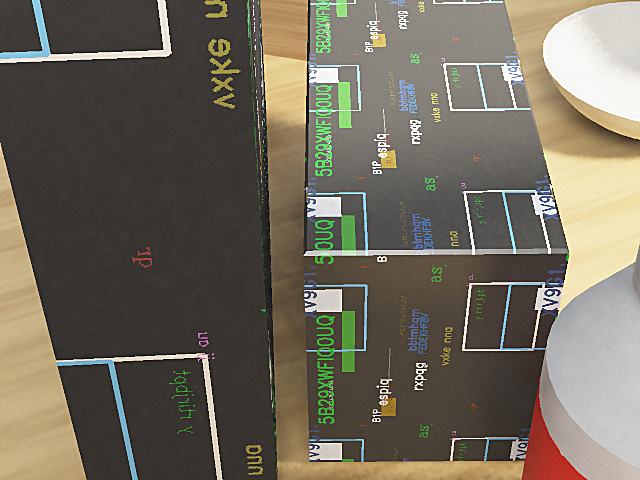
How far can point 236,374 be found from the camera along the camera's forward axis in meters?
0.25

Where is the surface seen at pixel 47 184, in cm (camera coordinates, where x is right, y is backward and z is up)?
(-5.3, -20.9, 1.1)

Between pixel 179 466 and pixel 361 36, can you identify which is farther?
pixel 361 36

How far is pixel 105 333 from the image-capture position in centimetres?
23.7

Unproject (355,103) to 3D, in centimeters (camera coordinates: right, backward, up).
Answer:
(0.9, -28.5, 3.6)

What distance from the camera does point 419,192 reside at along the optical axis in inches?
10.12

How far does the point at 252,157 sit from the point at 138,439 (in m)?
0.09

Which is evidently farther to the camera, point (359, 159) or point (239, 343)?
point (359, 159)

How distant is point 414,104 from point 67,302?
10.7cm

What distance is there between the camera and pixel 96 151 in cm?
20.5

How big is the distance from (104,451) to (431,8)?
159 millimetres

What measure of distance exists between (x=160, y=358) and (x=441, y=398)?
0.07 m

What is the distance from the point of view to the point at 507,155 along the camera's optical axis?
26.7cm

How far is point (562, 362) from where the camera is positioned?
0.21 meters

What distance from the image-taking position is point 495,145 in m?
0.27

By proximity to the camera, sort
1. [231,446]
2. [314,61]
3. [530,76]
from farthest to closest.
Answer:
[530,76], [314,61], [231,446]

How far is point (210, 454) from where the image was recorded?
0.27 meters
